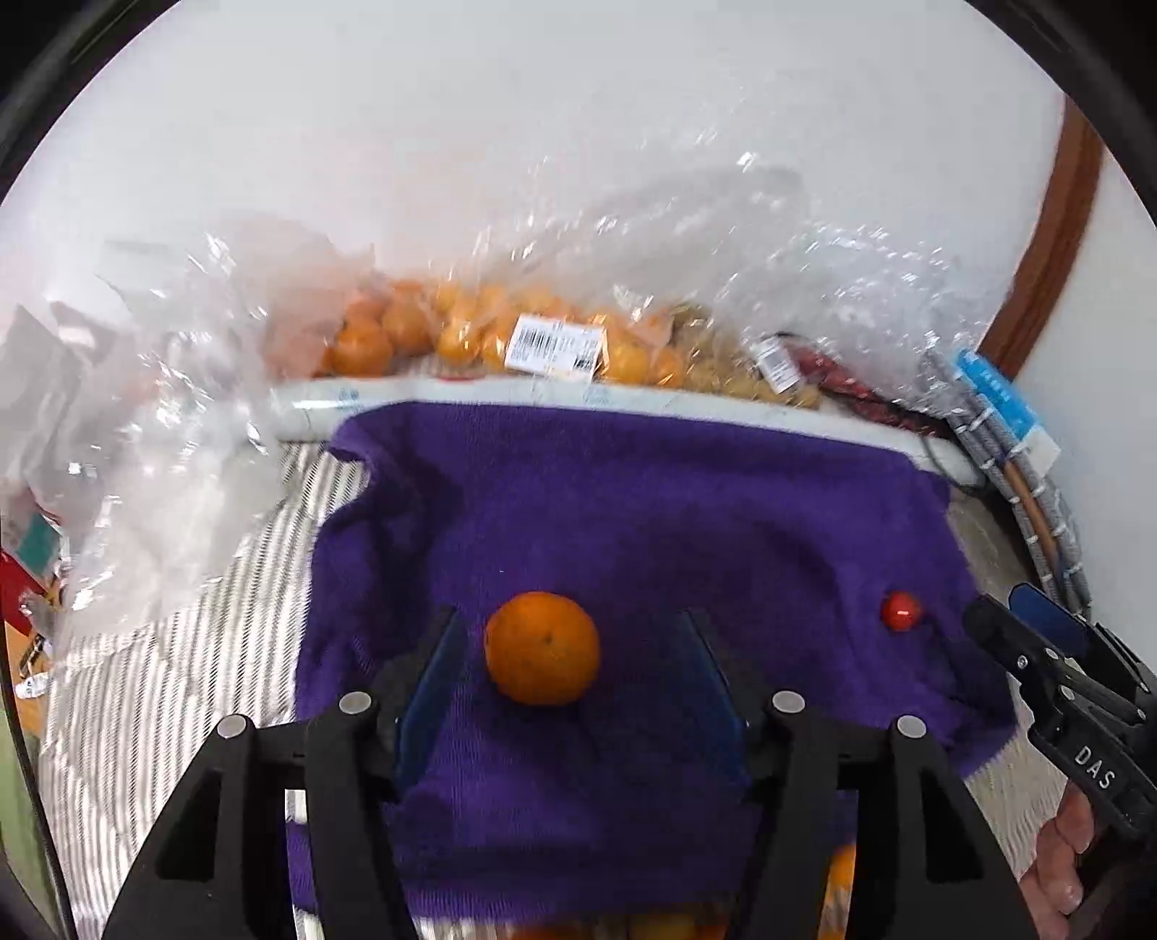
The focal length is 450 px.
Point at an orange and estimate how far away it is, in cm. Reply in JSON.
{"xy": [540, 638], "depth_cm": 14.3}
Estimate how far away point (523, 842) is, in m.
0.120
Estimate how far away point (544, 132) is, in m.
0.234
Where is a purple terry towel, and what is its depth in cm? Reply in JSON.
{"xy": [540, 814], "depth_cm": 12.9}
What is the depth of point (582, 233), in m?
0.278
